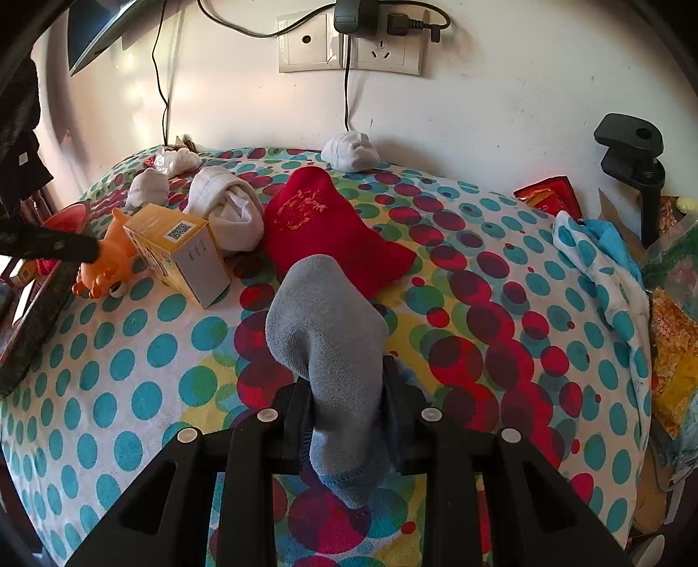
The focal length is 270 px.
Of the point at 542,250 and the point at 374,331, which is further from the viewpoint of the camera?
the point at 542,250

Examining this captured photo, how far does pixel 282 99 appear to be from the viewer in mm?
271

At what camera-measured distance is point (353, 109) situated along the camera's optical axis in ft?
0.851

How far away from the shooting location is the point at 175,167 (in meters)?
0.286

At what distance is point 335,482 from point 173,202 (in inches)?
12.49

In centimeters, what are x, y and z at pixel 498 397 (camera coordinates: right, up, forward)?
(8.0, -5.4, 12.0)

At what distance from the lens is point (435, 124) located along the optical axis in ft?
0.791

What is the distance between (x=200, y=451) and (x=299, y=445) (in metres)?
0.030

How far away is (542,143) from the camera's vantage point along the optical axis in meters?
0.199

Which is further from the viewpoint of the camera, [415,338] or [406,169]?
[406,169]

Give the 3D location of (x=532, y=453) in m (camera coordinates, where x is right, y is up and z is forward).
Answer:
(0.052, -0.045, 0.053)

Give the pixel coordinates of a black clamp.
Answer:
[633,148]

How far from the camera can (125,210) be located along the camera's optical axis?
256 millimetres

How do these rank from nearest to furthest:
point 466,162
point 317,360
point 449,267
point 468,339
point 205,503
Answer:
point 205,503 < point 317,360 < point 468,339 < point 449,267 < point 466,162

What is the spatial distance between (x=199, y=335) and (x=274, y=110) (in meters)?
0.307

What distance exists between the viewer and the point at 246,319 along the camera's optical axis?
153 millimetres

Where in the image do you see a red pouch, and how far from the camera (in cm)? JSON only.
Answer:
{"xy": [332, 231], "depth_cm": 14.5}

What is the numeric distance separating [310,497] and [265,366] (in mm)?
71

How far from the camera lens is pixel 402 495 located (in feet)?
0.302

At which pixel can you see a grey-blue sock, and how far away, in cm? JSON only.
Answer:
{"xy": [332, 345], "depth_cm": 9.1}
